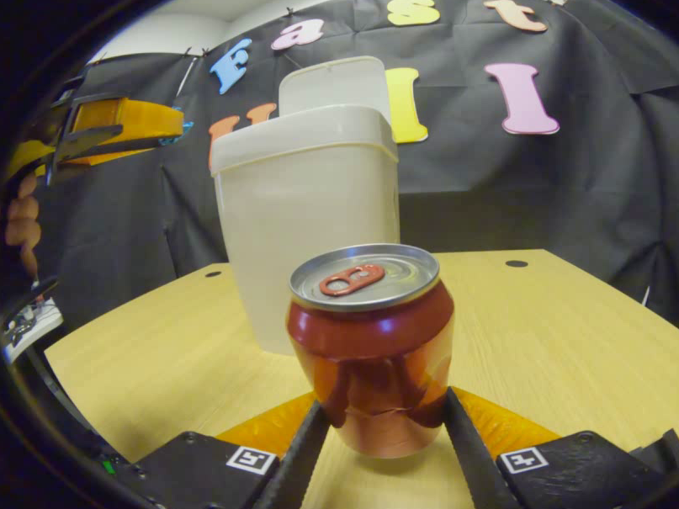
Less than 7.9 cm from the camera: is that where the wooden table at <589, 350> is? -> No.
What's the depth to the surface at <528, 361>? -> Depth: 20.4 cm.
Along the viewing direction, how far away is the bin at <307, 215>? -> It's 25.6 cm away.
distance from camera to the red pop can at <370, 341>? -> I'd say 7.7 cm.
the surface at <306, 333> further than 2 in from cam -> Yes.
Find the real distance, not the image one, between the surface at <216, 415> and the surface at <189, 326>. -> Somewhere around 27.6 cm.
